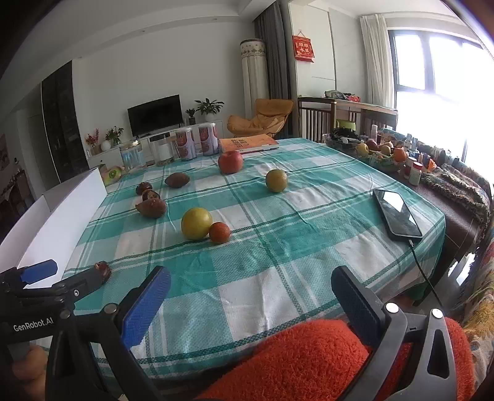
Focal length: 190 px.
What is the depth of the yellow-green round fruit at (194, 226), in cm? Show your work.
True size ≈ 5.3 cm
Edge pixels: (189, 239), (202, 208)
Size in pixels = √((202 − 189)² + (239 − 208)²) = 34 px
Depth = focal length × true size ÷ size in pixels = 190 × 5.3 ÷ 34 = 29.6 cm
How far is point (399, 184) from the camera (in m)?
0.394
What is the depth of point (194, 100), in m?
2.521
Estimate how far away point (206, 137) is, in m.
0.644
